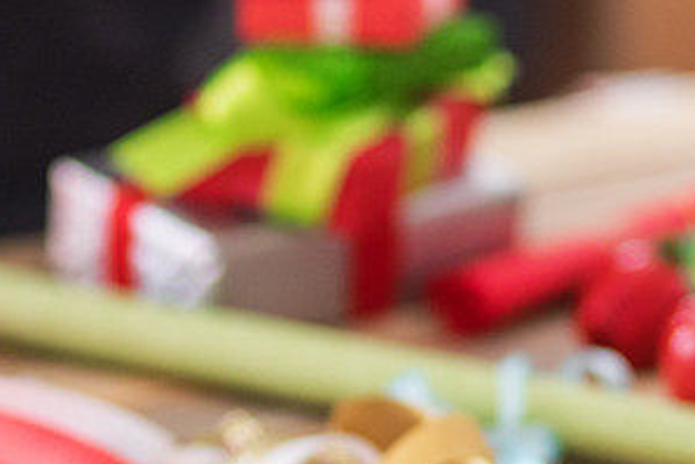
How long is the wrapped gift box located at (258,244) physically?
0.7 feet
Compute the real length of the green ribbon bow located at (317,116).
0.6 feet
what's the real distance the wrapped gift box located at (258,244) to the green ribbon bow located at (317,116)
0.3 feet
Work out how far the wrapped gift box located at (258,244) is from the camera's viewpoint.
5.1 feet
